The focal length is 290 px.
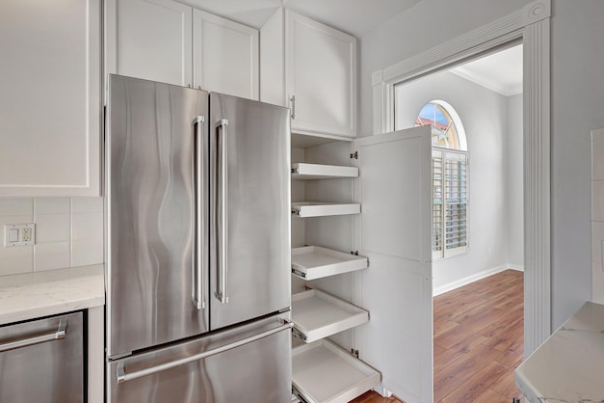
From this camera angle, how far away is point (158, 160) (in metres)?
1.17

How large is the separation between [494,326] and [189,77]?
336cm

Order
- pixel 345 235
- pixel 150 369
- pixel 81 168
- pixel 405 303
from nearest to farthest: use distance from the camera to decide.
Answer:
pixel 150 369, pixel 81 168, pixel 405 303, pixel 345 235

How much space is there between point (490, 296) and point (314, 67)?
343cm

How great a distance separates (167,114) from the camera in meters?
1.19

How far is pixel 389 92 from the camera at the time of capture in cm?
195

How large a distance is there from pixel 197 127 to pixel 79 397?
46.6 inches

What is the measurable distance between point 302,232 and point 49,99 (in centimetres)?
182

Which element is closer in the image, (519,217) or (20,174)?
(20,174)

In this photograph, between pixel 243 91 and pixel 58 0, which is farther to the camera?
pixel 243 91

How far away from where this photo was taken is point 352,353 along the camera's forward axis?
82.5 inches

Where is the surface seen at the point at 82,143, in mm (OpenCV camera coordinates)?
(-1039, -275, 1363)

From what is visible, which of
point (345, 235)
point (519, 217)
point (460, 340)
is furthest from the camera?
point (519, 217)

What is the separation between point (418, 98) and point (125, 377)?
3541mm

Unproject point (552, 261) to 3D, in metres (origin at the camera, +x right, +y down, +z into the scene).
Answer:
(1.08, 0.26, 1.23)

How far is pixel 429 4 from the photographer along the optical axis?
1.66 m

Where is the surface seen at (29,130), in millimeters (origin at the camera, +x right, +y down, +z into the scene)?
(-1187, -308, 1257)

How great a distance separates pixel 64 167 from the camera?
1.33 metres

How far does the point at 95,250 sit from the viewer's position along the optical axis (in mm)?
1685

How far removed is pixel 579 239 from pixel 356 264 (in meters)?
1.11

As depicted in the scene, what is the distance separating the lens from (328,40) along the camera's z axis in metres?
1.92

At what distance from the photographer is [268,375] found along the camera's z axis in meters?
1.46
